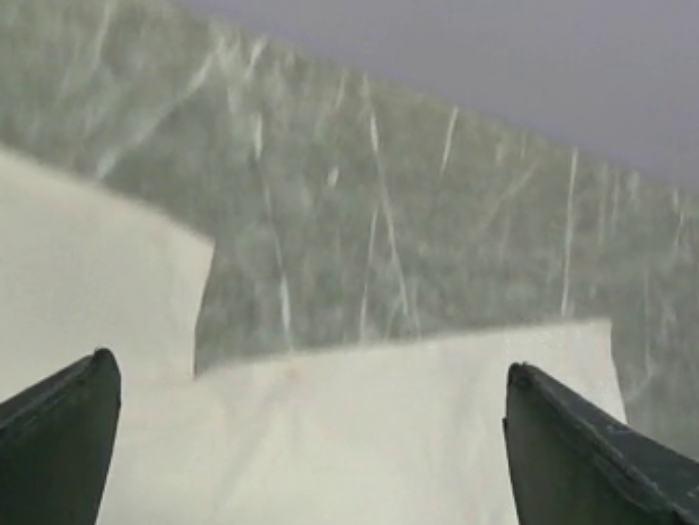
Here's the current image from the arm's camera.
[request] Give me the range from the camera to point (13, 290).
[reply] 40.0 centimetres
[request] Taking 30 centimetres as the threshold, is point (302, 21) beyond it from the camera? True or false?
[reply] True
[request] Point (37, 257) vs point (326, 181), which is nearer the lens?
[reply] Point (37, 257)
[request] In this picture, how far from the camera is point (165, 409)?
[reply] 43.2 centimetres
